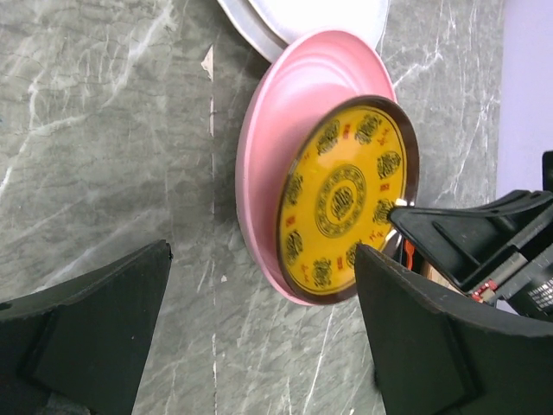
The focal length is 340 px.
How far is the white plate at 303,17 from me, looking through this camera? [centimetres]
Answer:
26.1 centimetres, roughly.
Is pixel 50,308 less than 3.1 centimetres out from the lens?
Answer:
no
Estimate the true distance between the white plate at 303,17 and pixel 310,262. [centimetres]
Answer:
Estimated: 18.8 centimetres.
